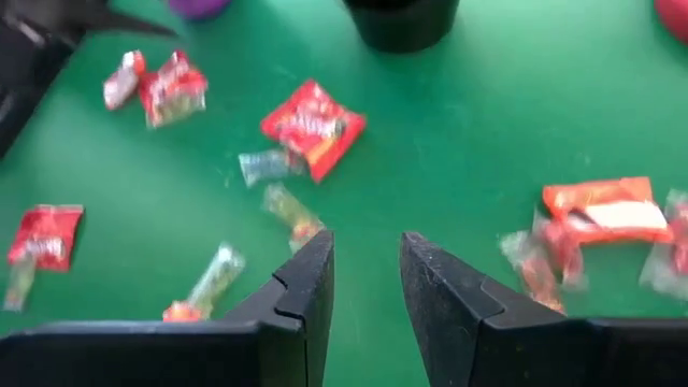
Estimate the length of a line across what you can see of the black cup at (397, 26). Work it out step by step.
True size ≈ 9.9 cm
Edge pixels: (356, 26), (452, 26)
Size in pixels = 452 - 356 = 96 px
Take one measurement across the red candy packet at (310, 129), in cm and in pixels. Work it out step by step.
True size ≈ 6.9 cm
Edge pixels: (292, 149), (336, 103)
Size in pixels = √((336 - 292)² + (149 - 103)²) = 64 px
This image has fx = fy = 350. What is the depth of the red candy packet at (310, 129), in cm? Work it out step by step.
Distance from the camera = focal length · true size / size in pixels = 350 · 6.9 / 64 = 37.7 cm
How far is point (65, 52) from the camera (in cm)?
50.8
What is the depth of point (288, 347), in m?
0.05
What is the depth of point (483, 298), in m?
0.07
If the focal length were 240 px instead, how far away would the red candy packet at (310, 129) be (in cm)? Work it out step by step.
Distance from the camera = focal length · true size / size in pixels = 240 · 6.9 / 64 = 25.9 cm
